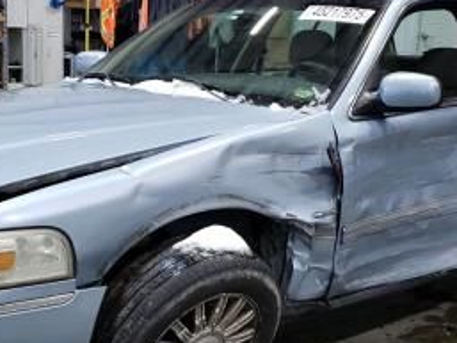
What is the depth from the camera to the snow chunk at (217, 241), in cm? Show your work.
Edge pixels: (173, 246), (251, 248)
Physical size across the line of sight ~ 23.9 cm
Size in pixels = sqrt((251 - 173)**2 + (248 - 246)**2) = 78 px
Focal length ~ 850 px
Distance from the camera = focal length * physical size / size in pixels = 850 * 23.9 / 78 = 260.4 cm
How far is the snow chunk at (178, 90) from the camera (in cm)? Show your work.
Edge pixels: (133, 84), (224, 98)
Physical size across the line of sight ~ 35.5 cm
Size in pixels = sqrt((224 - 133)**2 + (98 - 84)**2) = 92 px
Distance from the camera = focal length * physical size / size in pixels = 850 * 35.5 / 92 = 328.0 cm
